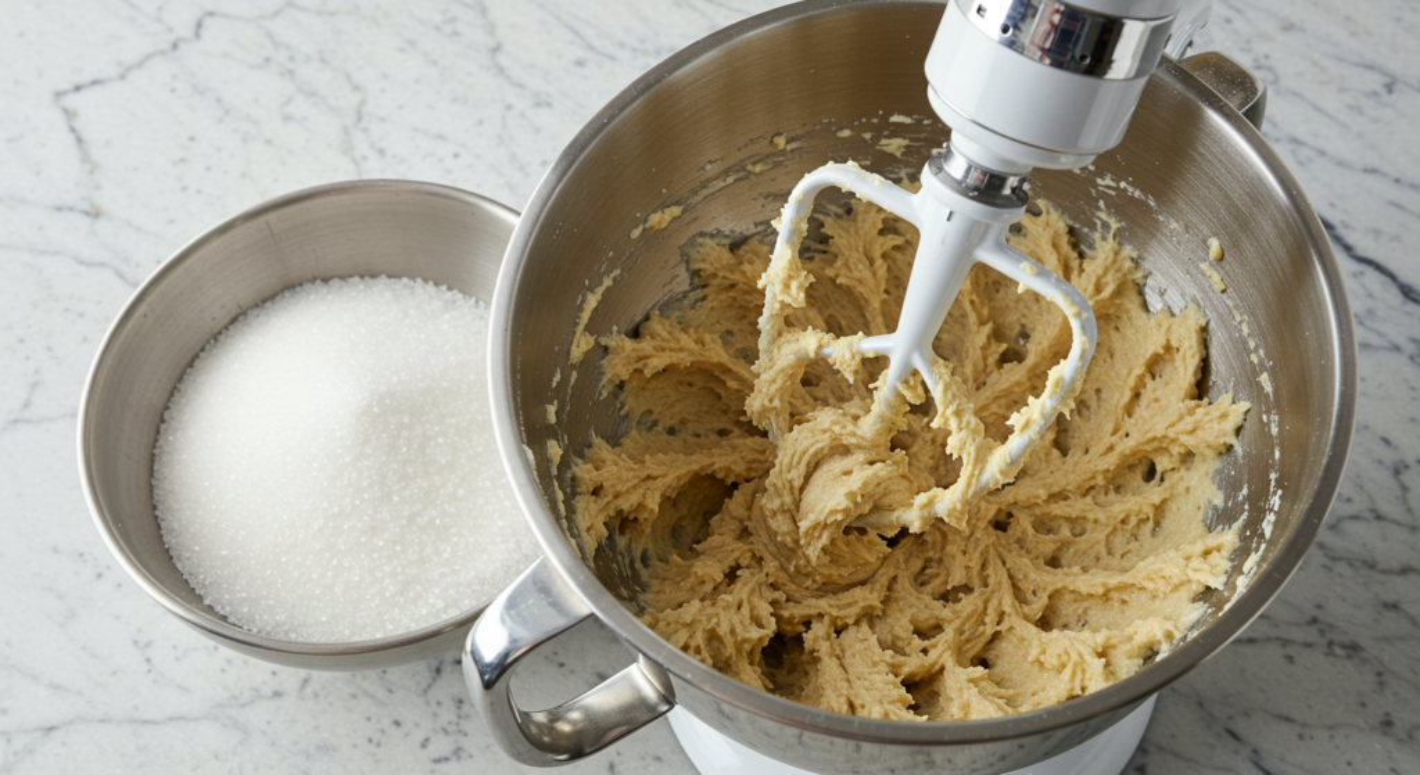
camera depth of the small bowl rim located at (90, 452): 41.5 centimeters
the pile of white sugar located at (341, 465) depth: 42.5 centimeters
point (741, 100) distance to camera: 39.9 centimeters
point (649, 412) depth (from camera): 43.0 centimeters
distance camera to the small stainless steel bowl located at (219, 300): 46.3 centimeters
